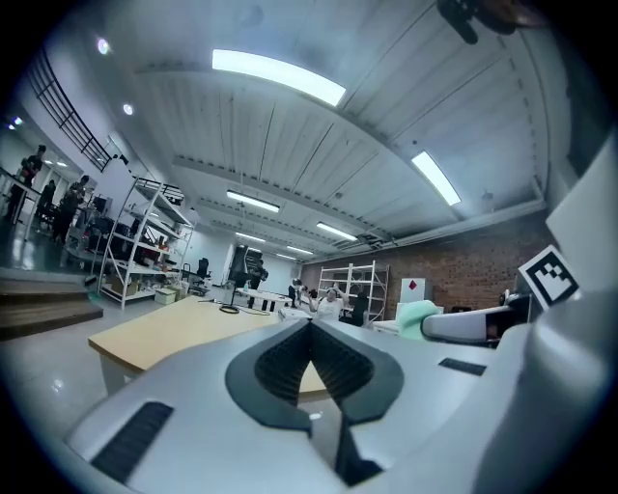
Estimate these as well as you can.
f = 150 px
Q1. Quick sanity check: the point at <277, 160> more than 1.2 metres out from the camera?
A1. yes

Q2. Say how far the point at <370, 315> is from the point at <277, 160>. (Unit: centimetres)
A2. 438.5

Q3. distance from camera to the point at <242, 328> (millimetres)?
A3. 719

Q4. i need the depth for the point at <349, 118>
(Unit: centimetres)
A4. 126.9

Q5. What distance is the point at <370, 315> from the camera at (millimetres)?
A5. 3742

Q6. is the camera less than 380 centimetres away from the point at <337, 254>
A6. no

